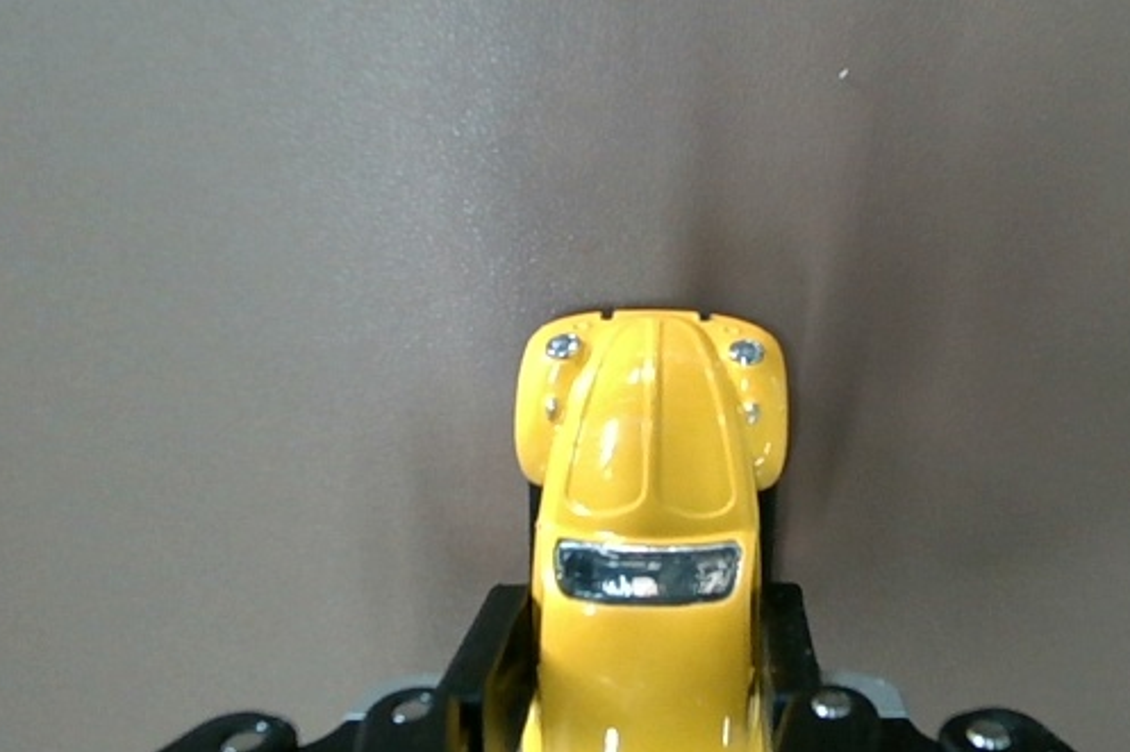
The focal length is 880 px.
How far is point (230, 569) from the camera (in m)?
0.169
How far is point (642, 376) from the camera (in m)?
0.136
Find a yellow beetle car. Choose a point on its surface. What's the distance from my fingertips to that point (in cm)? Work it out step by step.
Where the fingertips would meet: at (642, 631), depth ≈ 16.4 cm
Yellow beetle car: at (649, 412), depth ≈ 13.4 cm
Ahead = object depth - fingertip depth = 13.4 - 16.4 = -3.0 cm
Right of the fingertips ≈ 0.3 cm
Down from the fingertips ≈ -4.5 cm
Distance = √(ahead² + right² + down²) = √((-3.0)² + 0.3² + (-4.5)²) = 5.4 cm
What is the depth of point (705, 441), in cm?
13.5
